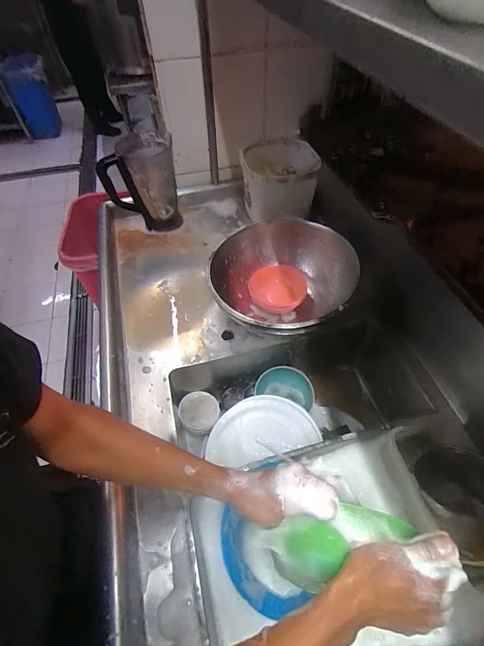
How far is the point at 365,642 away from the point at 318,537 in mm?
258

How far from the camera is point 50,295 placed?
208.3cm

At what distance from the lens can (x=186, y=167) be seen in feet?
3.690

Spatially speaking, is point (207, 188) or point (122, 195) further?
point (207, 188)

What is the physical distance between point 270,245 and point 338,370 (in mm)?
387

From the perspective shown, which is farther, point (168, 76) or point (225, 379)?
point (168, 76)

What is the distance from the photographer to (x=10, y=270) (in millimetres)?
2115

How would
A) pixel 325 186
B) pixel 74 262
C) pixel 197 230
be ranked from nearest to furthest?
pixel 325 186, pixel 197 230, pixel 74 262

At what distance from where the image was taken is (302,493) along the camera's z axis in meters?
0.380

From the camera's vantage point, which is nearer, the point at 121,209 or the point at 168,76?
the point at 168,76

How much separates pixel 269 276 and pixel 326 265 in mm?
145

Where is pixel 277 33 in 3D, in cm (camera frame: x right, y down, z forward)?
(8.1, -66.3, 77.5)

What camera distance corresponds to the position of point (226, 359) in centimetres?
77.3

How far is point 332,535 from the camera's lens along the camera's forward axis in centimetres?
38.2

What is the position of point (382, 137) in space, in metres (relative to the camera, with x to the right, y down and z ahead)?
(0.358, -0.471, 0.861)

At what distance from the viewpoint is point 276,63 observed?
0.894m

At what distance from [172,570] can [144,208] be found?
2.867ft

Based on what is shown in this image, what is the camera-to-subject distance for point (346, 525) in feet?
1.242

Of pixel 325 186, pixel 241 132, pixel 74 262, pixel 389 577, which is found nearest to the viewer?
pixel 389 577

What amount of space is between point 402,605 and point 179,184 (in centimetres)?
116.7

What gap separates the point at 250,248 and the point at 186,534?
2.068 ft

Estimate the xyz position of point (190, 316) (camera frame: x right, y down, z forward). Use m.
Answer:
(-0.129, -0.016, 0.841)

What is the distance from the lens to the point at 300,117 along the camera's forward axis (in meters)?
1.046
